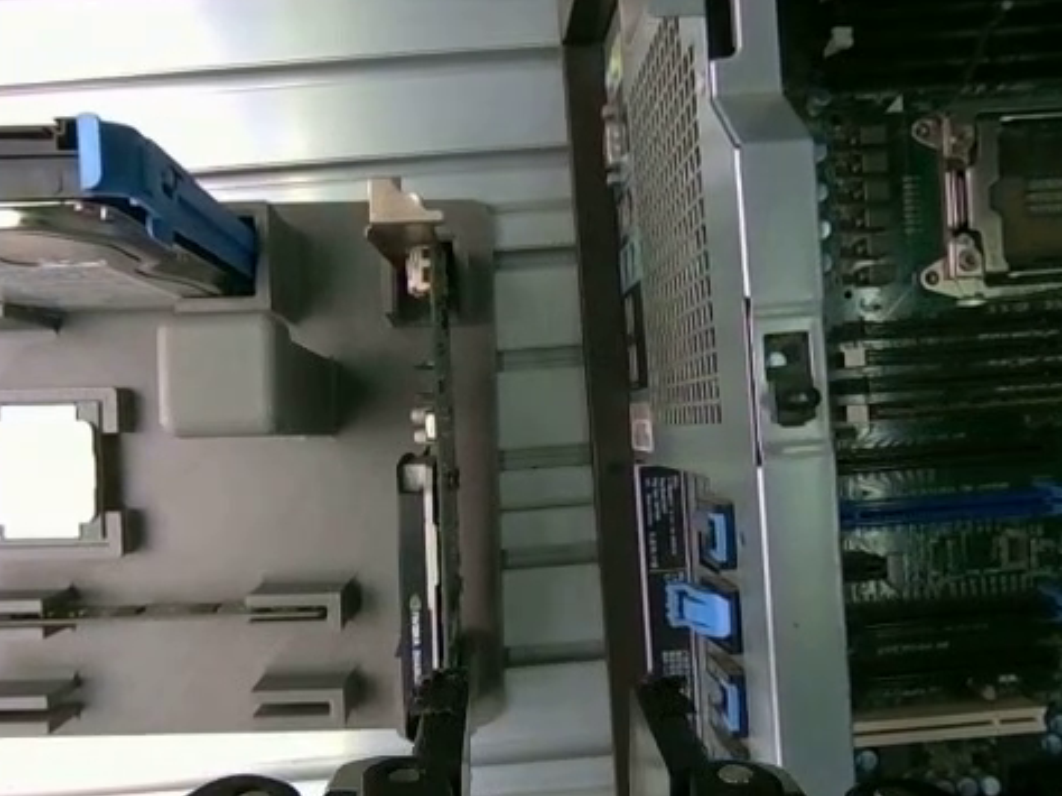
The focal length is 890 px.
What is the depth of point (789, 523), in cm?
18.6
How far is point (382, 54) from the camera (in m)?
0.348
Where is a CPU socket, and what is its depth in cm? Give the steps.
Pixel: (1049, 178)
Edges: (1040, 100), (1054, 295)
Size in the image = √((1054 - 1040)² + (295 - 100)²) = 196 px
Physical size ≈ 7.4 cm
Distance from the camera = focal length × physical size / size in the image = 890 × 7.4 / 196 = 33.6 cm
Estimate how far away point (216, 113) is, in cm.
34.9
